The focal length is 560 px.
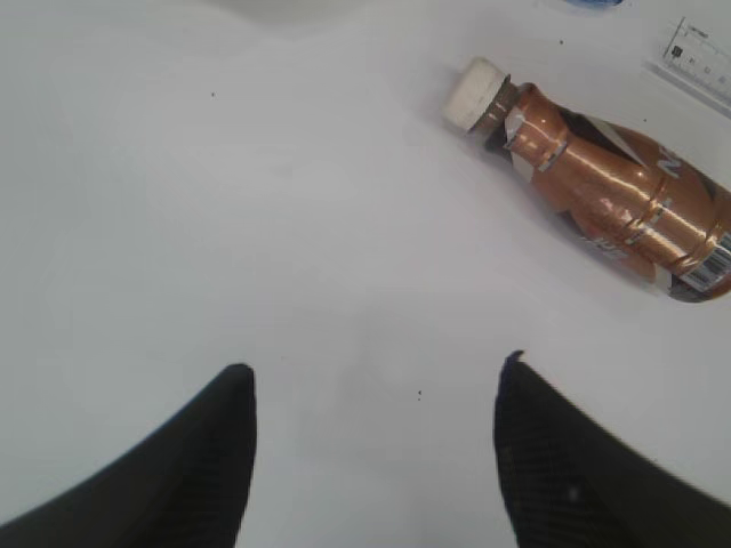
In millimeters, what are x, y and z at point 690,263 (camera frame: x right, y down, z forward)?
(150, 4, 263)

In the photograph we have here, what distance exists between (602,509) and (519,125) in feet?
0.699

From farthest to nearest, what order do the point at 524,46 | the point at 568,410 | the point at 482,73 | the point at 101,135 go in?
the point at 524,46 → the point at 101,135 → the point at 482,73 → the point at 568,410

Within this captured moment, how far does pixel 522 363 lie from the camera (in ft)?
1.019

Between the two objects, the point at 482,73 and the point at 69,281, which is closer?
the point at 482,73

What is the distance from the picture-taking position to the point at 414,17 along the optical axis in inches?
11.64

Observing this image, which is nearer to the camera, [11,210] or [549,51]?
[11,210]

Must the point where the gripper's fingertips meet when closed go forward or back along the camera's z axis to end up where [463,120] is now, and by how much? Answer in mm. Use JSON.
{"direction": "forward", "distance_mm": 147}

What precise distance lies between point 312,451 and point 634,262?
0.626 ft

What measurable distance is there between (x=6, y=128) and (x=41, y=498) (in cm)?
18.6

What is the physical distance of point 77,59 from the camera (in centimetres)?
27.9

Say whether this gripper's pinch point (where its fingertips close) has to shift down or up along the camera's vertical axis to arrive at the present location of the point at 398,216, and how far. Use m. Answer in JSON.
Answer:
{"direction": "up", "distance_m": 0.052}

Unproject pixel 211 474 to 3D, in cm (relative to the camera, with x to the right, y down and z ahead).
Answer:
(-2.5, 3.5, 9.1)

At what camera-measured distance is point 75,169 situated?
28.1 cm

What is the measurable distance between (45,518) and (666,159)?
27.2 cm

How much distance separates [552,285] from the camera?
310 mm

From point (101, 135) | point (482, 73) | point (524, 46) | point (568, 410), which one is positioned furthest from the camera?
point (524, 46)

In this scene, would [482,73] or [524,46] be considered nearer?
[482,73]

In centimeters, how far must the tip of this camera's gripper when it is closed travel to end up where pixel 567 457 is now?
4.6

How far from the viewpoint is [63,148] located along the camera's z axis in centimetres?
28.0

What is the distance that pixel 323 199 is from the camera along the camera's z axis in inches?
11.62

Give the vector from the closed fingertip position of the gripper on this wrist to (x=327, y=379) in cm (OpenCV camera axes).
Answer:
(-2.3, 3.5, 17.9)

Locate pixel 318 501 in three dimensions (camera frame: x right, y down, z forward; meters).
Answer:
(-0.025, 0.132, 0.302)

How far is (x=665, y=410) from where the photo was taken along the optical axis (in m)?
0.321

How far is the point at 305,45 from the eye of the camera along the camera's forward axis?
290 mm

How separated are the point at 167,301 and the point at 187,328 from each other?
0.056 feet

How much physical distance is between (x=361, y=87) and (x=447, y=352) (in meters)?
0.149
